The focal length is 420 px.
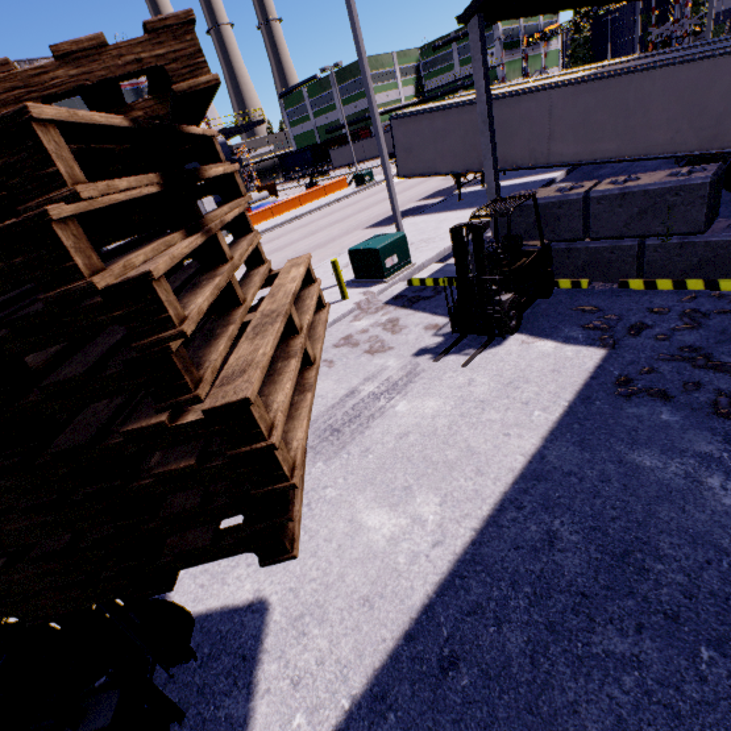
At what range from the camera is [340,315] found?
454 inches

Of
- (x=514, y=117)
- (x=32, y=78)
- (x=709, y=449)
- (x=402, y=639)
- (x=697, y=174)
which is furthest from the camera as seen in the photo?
(x=514, y=117)

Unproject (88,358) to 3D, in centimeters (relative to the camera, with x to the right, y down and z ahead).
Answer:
(-97, -2, 146)

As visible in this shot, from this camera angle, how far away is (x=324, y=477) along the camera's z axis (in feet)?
20.0

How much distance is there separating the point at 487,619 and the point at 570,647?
0.69 meters

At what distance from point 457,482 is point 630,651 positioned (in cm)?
238

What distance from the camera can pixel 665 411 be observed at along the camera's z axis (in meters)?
5.50

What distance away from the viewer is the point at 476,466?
5504 mm

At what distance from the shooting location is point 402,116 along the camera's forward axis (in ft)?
67.4

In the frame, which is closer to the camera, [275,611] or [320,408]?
[275,611]

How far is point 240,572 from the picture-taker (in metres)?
4.98

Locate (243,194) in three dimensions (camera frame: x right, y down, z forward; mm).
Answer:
(-787, -1088, 2741)

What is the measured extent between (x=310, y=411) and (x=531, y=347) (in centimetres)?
670

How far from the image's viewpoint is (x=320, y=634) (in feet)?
13.3

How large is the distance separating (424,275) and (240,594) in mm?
10612

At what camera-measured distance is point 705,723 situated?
2833 millimetres

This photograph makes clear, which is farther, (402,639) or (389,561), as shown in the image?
(389,561)

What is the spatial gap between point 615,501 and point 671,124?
50.7 feet

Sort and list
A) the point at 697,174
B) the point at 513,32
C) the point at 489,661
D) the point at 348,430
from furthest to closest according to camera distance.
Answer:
the point at 513,32
the point at 697,174
the point at 348,430
the point at 489,661

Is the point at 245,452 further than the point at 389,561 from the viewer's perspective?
No

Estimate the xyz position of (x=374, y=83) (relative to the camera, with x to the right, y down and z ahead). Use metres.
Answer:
(1.50, -49.55, 77.25)

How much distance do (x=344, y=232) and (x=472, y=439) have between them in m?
19.7

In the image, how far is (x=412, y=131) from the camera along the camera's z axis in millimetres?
20562
